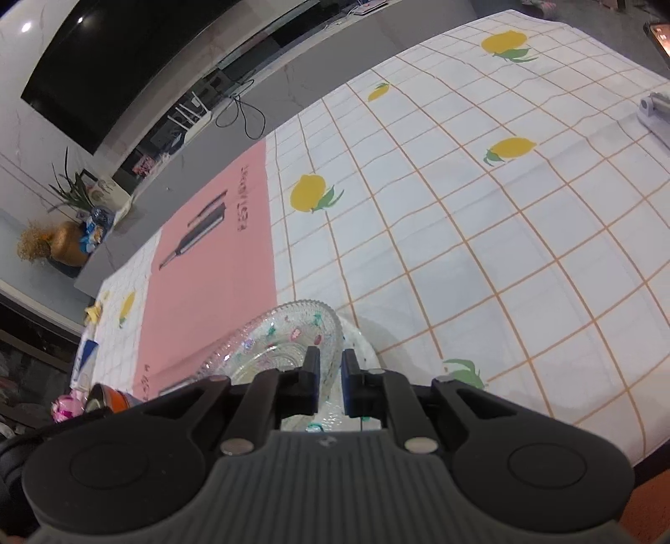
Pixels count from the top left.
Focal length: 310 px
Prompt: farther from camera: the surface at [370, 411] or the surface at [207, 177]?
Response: Of the surface at [370, 411] and the surface at [207, 177], the one with the larger depth is the surface at [207, 177].

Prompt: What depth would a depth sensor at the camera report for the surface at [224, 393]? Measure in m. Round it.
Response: The surface at [224, 393] appears at a camera distance of 0.08 meters.

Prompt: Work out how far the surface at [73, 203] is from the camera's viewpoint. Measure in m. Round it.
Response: From where the picture was taken, the surface at [73, 203] is about 1.42 meters away.

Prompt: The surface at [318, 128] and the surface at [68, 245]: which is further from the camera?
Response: Given the surface at [318, 128] and the surface at [68, 245], the farther one from the lens is the surface at [68, 245].

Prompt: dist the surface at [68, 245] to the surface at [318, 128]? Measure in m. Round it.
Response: Taking depth into account, the surface at [68, 245] and the surface at [318, 128] are 2.11 meters apart.

